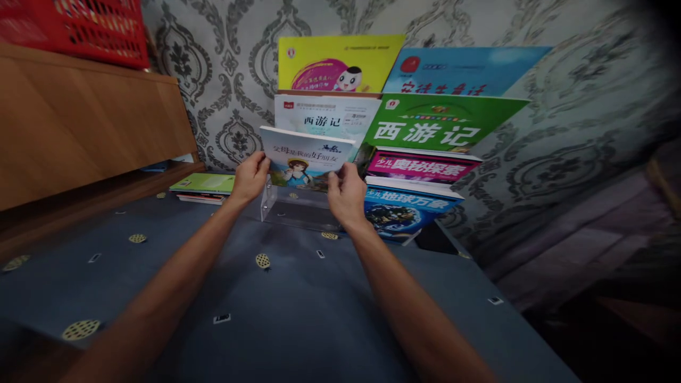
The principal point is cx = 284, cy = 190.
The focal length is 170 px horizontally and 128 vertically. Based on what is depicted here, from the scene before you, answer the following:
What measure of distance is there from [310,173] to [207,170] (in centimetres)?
67.3

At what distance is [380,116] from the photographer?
0.274 meters

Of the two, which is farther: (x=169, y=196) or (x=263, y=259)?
(x=169, y=196)

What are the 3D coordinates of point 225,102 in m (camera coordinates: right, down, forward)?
(-0.208, -0.415, 0.596)

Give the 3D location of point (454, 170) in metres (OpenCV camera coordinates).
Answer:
(0.284, -0.045, 0.280)

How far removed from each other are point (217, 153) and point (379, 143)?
0.661 meters

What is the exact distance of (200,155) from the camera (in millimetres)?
787

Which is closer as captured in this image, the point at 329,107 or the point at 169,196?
the point at 329,107

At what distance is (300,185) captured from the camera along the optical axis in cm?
39.8

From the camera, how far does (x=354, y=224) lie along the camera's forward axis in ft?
0.799

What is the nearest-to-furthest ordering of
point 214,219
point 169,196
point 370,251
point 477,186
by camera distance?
1. point 370,251
2. point 214,219
3. point 169,196
4. point 477,186

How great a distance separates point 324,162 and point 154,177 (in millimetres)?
669

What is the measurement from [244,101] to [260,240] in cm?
59.9

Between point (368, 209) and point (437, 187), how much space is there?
0.409ft

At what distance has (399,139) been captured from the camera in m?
0.298

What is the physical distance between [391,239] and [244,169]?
40.1cm

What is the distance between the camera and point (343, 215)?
25.0cm

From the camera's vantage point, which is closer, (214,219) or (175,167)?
(214,219)

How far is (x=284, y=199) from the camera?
21.81 inches

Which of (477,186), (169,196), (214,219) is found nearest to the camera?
(214,219)

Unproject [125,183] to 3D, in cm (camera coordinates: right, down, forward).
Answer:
(-54.8, -3.5, 58.3)

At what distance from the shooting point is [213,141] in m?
0.715

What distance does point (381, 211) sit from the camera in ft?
1.123
